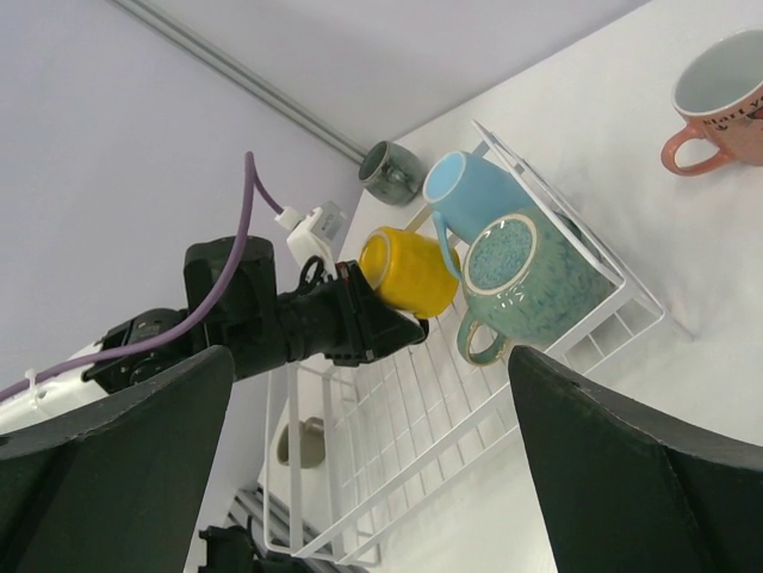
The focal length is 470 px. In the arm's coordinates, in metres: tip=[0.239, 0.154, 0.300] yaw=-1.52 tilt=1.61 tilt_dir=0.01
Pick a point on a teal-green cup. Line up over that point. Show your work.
Teal-green cup: pixel (531, 287)
Going straight down, the gripper lands at: (733, 530)
Offset right in the image ≈ -0.020 m
Offset up in the image ≈ 0.142 m
Image right, in the arm's axes = (cos(yaw), sin(yaw)) = (cos(-1.52), sin(-1.52)) = (0.051, -0.999)
Image up, in the arm's axes = (-sin(yaw), cos(yaw)) = (0.999, 0.051)
Move = offset right × image right + offset up × image up = -0.020 × (0.051, -0.999) + 0.142 × (0.999, 0.051) = (0.141, 0.027) m
Goal = tip + move = (0.239, 0.154) + (0.141, 0.027) = (0.380, 0.181) m
Distance to move = √(0.141² + 0.027²) = 0.144 m
Lined up before the move (within 0.02 m)? 0.144 ≥ 0.02, so no
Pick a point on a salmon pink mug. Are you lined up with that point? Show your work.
Salmon pink mug: pixel (719, 90)
Going straight down, the gripper lands at: (733, 530)
Offset right in the image ≈ 0.145 m (measured in the arm's xy plane; from this camera angle, the point appears left of the landing spot)
Offset up in the image ≈ 0.257 m
Image right, in the arm's axes = (cos(yaw), sin(yaw)) = (cos(-1.52), sin(-1.52)) = (0.051, -0.999)
Image up, in the arm's axes = (-sin(yaw), cos(yaw)) = (0.999, 0.051)
Move = offset right × image right + offset up × image up = 0.145 × (0.051, -0.999) + 0.257 × (0.999, 0.051) = (0.264, -0.132) m
Goal = tip + move = (0.239, 0.154) + (0.264, -0.132) = (0.503, 0.022) m
Distance to move = √(0.264² + (-0.132)²) = 0.295 m
Lined up (within 0.02 m)? 0.295 ≥ 0.02, so no
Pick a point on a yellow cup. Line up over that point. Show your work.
Yellow cup: pixel (403, 267)
Going straight down, the gripper lands at: (733, 530)
Offset right in the image ≈ -0.136 m
Offset up in the image ≈ 0.244 m
Image right, in the arm's axes = (cos(yaw), sin(yaw)) = (cos(-1.52), sin(-1.52)) = (0.051, -0.999)
Image up, in the arm's axes = (-sin(yaw), cos(yaw)) = (0.999, 0.051)
Move = offset right × image right + offset up × image up = -0.136 × (0.051, -0.999) + 0.244 × (0.999, 0.051) = (0.237, 0.148) m
Goal = tip + move = (0.239, 0.154) + (0.237, 0.148) = (0.476, 0.302) m
Distance to move = √(0.237² + 0.148²) = 0.279 m
Lined up before the move (within 0.02 m)? 0.279 ≥ 0.02, so no
